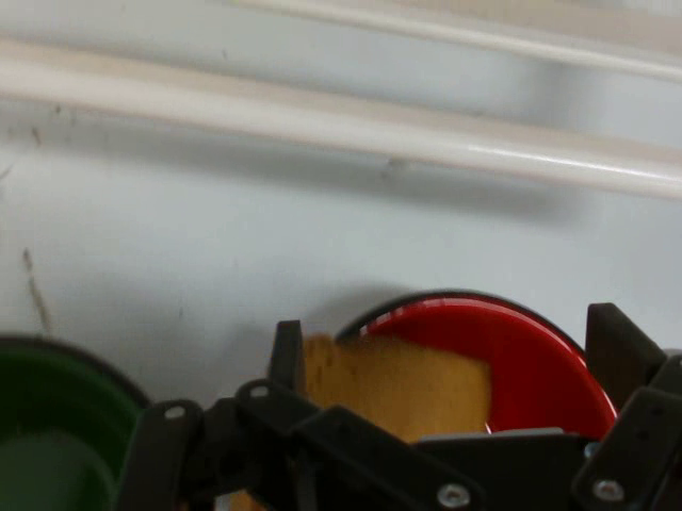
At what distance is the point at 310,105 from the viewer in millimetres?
228

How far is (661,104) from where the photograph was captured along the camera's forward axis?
1.273 ft

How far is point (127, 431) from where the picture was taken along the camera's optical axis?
28.3 cm

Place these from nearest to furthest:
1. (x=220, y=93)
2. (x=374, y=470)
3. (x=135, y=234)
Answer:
(x=374, y=470)
(x=220, y=93)
(x=135, y=234)

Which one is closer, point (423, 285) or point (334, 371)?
point (334, 371)

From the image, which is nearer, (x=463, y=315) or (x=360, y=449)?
(x=360, y=449)

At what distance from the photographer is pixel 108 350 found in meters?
0.328

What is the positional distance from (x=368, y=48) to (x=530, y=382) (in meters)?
0.206

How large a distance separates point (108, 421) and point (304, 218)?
141 mm

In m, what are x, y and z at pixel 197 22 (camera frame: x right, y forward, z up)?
(-0.080, 0.362, 0.130)

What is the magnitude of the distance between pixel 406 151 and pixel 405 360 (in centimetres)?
8.4

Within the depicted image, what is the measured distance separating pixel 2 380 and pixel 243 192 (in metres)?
0.147

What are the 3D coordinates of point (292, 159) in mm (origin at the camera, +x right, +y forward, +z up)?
(-27, 359, 53)

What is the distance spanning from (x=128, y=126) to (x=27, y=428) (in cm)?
16.2

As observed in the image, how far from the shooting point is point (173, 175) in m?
0.350

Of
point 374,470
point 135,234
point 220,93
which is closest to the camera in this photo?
point 374,470

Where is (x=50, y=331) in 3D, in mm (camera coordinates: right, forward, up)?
(-146, 327, -39)

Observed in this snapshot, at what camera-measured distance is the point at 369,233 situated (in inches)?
14.02

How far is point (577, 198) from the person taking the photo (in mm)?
374

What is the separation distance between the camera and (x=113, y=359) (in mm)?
328

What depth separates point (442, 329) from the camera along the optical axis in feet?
0.919

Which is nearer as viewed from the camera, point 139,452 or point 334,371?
point 139,452

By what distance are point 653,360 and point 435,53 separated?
0.269 meters
